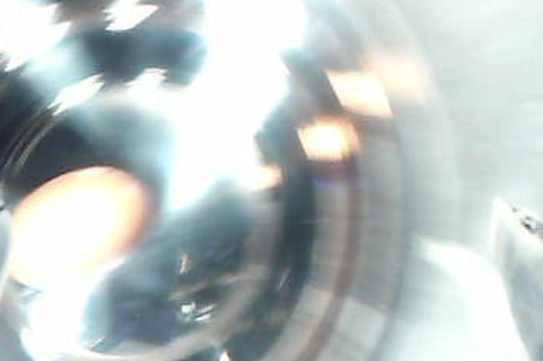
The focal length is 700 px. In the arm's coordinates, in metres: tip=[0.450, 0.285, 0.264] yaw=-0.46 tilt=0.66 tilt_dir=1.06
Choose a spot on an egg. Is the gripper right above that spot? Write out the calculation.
Egg: at (77, 221)
Where the gripper would land: (242, 266)
Offset right in the picture ≈ -0.081 m
Offset up in the picture ≈ 0.020 m
Picture right, in the arm's axes = (cos(yaw), sin(yaw)) = (cos(-0.46), sin(-0.46)) = (0.896, -0.444)
Picture up, in the arm's axes = (-sin(yaw), cos(yaw)) = (0.444, 0.896)
Move = offset right × picture right + offset up × picture up = -0.081 × (0.896, -0.444) + 0.020 × (0.444, 0.896) = (-0.064, 0.054) m
New position = tip + move = (0.450, 0.285) + (-0.064, 0.054) = (0.386, 0.339) m
Length of the move = √((-0.064)² + 0.054²) = 0.084 m
Lined up (within 0.02 m)? 0.084 ≥ 0.02, so no
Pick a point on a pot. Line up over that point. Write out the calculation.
Pot: at (93, 167)
Where the gripper would land: (242, 266)
Offset right in the picture ≈ -0.075 m
Offset up in the picture ≈ 0.046 m
Picture right, in the arm's axes = (cos(yaw), sin(yaw)) = (cos(-0.46), sin(-0.46)) = (0.896, -0.444)
Picture up, in the arm's axes = (-sin(yaw), cos(yaw)) = (0.444, 0.896)
Move = offset right × picture right + offset up × picture up = -0.075 × (0.896, -0.444) + 0.046 × (0.444, 0.896) = (-0.047, 0.075) m
New position = tip + move = (0.450, 0.285) + (-0.047, 0.075) = (0.403, 0.360) m
Length of the move = √((-0.047)² + 0.075²) = 0.089 m
Lined up to begin with (within 0.02 m)? 0.089 ≥ 0.02, so no
